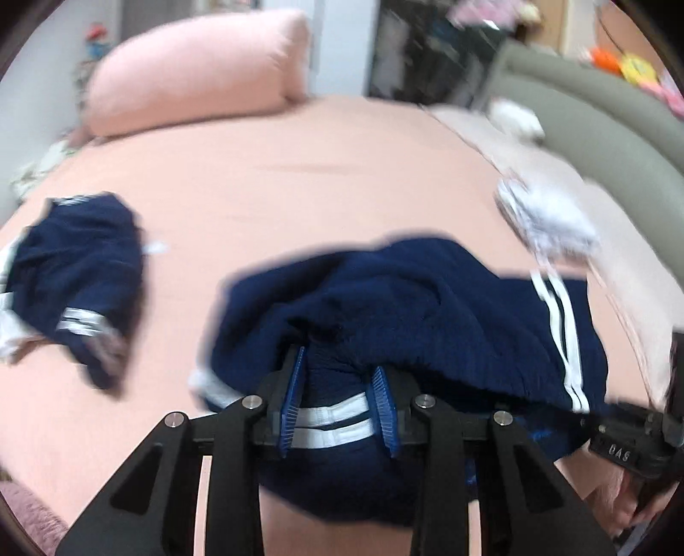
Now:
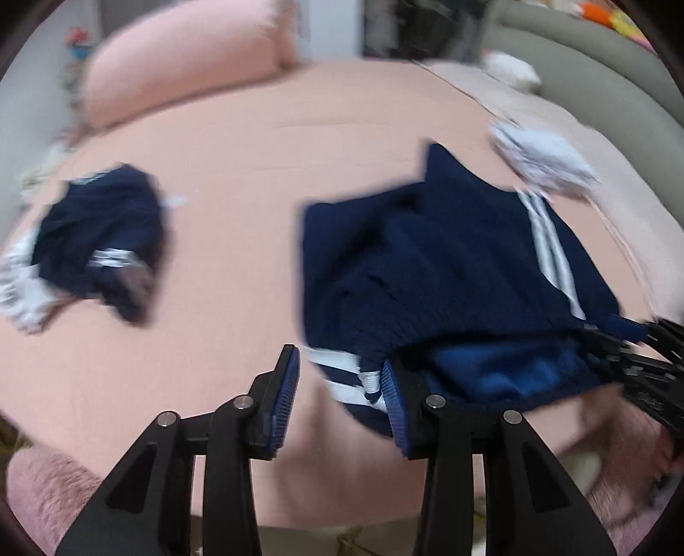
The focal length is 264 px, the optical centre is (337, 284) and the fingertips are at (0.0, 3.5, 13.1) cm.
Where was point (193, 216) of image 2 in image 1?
[175, 271]
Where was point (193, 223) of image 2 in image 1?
[174, 280]
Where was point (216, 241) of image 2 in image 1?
[198, 309]
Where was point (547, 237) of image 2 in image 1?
[563, 322]
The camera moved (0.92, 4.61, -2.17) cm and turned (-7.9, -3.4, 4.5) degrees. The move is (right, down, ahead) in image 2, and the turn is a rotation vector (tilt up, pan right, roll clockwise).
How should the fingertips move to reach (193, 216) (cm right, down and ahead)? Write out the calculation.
Same point in image 1: (175, 271)
Lens distortion: too large to triangulate
Depth: about 26.9 cm
Right of the camera: about -16.7 cm
Down from the camera: about -8.0 cm
Offset = (right, down, depth) - fingertips = (-16.7, -8.0, 26.9) - (0.0, 3.5, 13.1) = (-16.7, -11.5, 13.8) cm
Between the fingers? no
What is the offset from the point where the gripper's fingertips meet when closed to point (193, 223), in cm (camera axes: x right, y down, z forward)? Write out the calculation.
Same point in image 1: (174, 280)
Lens distortion: too large to triangulate
Depth: about 26.2 cm
Right of the camera: about -16.2 cm
Down from the camera: about -6.9 cm
Offset = (right, down, depth) - fingertips = (-16.2, -6.9, 26.2) - (0.0, 3.5, 13.1) = (-16.2, -10.4, 13.1) cm
Between the fingers? no
